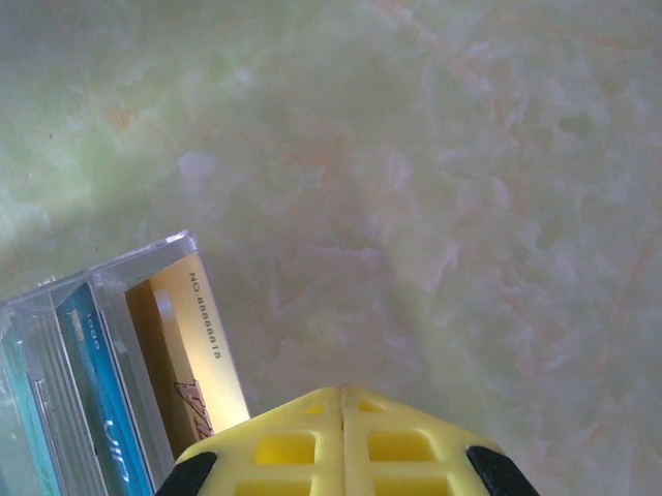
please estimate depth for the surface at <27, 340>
12.9 cm

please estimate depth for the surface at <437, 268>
17.4 cm

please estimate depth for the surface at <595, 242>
17.2 cm

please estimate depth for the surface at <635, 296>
17.0 cm

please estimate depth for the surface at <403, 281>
17.4 cm

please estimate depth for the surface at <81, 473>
13.1 cm

